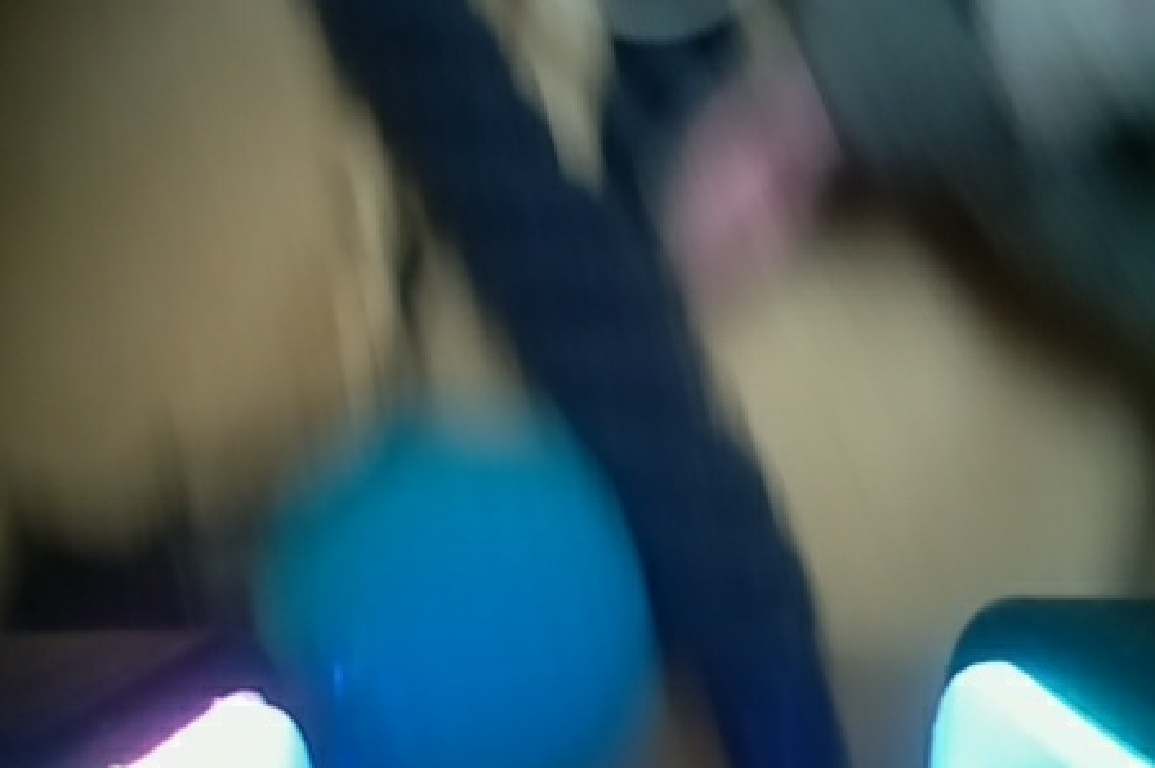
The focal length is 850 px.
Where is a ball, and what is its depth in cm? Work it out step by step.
Position in the image: (455, 588)
Edge pixels: (325, 697), (632, 550)
Apparent size = √((632 − 325)² + (697 − 550)²) = 340 px
Real size ≈ 3.1 cm
Distance from the camera = focal length × real size / apparent size = 850 × 3.1 / 340 = 7.8 cm
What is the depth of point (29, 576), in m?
0.108
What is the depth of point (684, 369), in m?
0.090
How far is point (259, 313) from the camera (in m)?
0.108
